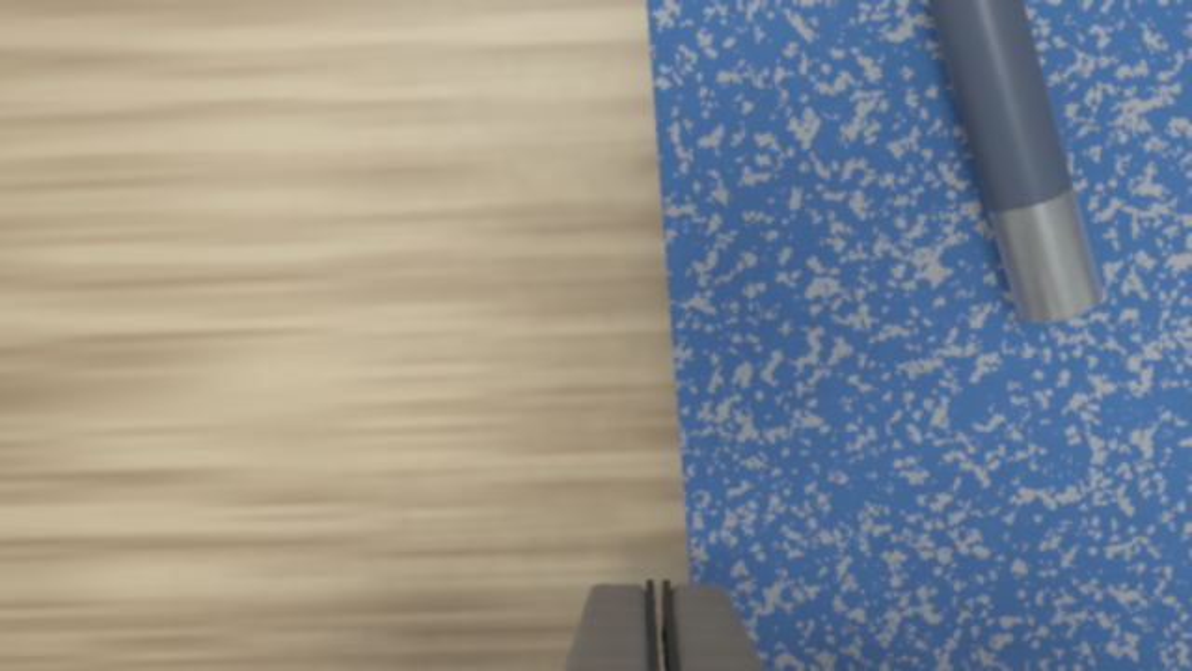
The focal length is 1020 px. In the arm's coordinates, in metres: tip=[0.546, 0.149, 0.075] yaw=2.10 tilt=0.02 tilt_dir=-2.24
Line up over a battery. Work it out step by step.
Battery: at (1017, 157)
Spot straight below the gripper: (653, 543)
Error right in the picture ≈ 0.044 m
Error up in the picture ≈ 0.058 m
Picture right, in the arm's axes = (cos(yaw), sin(yaw)) = (cos(2.10), sin(2.10)) = (-0.505, 0.863)
Picture up, in the arm's axes = (-sin(yaw), cos(yaw)) = (-0.863, -0.505)
Move = error right × picture right + error up × picture up = 0.044 × (-0.505, 0.863) + 0.058 × (-0.863, -0.505) = (-0.072, 0.009) m
New position = tip + move = (0.546, 0.149) + (-0.072, 0.009) = (0.474, 0.158) m
Length of the move = √((-0.072)² + 0.009²) = 0.073 m
Lined up already (within 0.02 m)? 0.073 ≥ 0.02, so no
